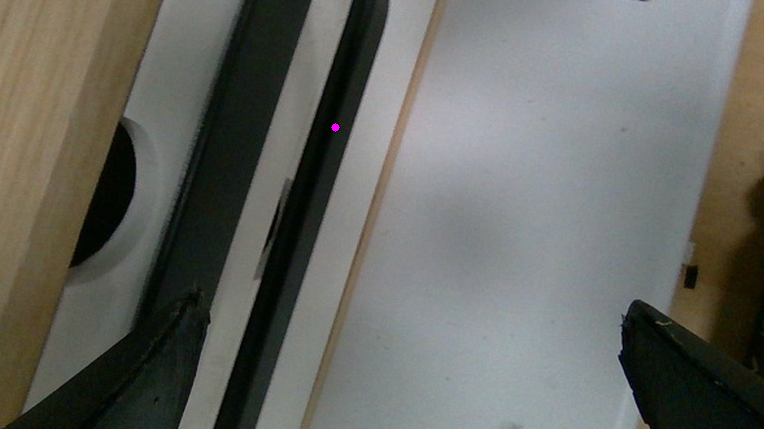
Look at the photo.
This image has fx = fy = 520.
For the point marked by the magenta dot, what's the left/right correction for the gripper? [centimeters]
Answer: Should be 1.5 cm to the left.
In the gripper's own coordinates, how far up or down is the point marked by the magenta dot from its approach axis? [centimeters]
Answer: Target offset 1.4 cm up.
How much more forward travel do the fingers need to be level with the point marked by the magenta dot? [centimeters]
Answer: 5.0 cm along the approach axis.
